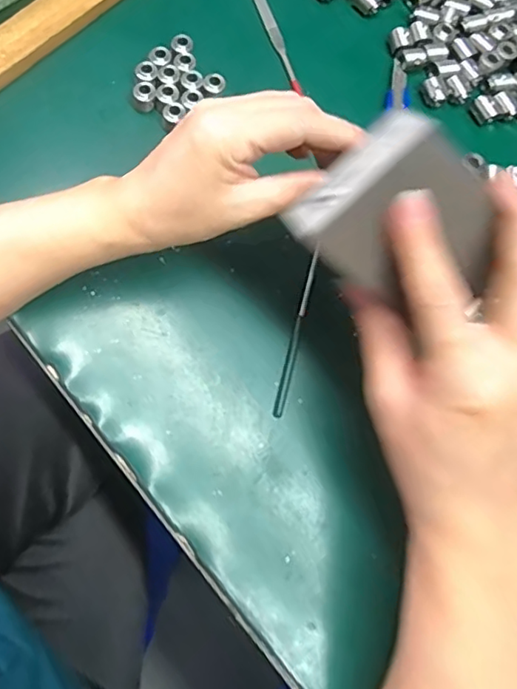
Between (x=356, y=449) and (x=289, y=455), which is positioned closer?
(x=289, y=455)

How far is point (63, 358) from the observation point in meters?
0.329

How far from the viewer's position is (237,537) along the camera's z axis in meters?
0.343

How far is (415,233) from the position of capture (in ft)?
0.800

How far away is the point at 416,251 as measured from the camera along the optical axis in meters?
0.245

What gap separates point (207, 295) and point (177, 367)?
4.8 centimetres

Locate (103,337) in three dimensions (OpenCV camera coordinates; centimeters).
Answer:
(-9.4, -0.5, 33.9)

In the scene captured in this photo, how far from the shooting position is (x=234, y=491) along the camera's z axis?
1.133 ft

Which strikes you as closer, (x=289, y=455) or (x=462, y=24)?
(x=289, y=455)

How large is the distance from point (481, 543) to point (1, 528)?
0.303m

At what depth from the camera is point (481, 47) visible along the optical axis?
1.347 ft

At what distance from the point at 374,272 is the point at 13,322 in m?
0.201

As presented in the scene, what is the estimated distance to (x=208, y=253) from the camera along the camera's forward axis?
35.9 centimetres

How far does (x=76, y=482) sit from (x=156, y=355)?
0.403ft

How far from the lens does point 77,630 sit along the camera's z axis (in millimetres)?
439

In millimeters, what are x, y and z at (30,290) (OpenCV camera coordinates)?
(-126, -29, 301)

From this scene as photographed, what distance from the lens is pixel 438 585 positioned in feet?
0.958

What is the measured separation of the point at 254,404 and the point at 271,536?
0.213 feet

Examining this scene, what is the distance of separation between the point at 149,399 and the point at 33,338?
75 mm

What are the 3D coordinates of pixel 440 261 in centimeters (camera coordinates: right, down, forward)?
(7.1, -3.7, 24.9)
